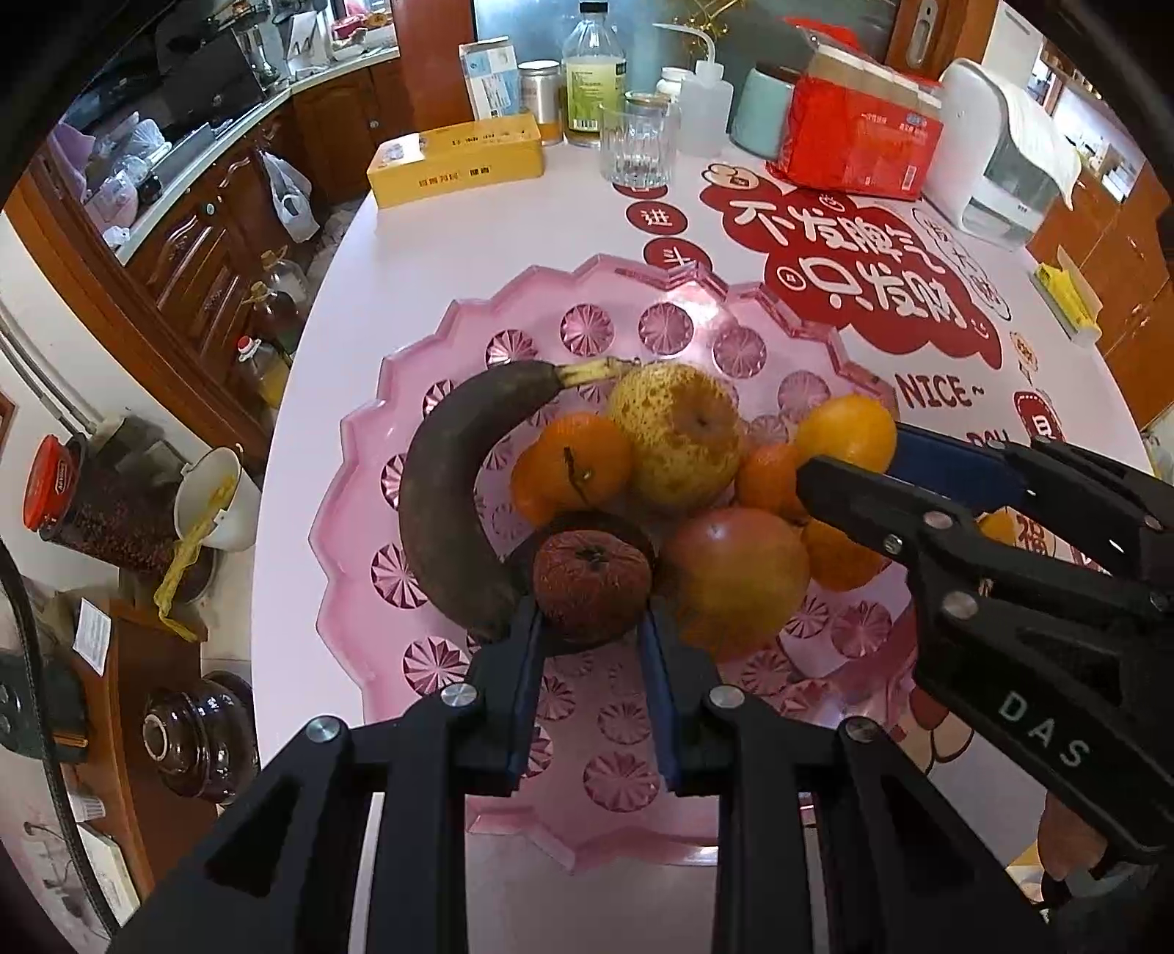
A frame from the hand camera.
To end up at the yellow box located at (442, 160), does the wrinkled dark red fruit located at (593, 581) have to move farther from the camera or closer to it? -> farther
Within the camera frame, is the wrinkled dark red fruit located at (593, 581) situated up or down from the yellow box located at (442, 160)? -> down
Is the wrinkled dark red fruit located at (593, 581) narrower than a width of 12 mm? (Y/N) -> N
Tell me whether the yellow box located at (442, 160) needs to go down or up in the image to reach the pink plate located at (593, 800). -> down
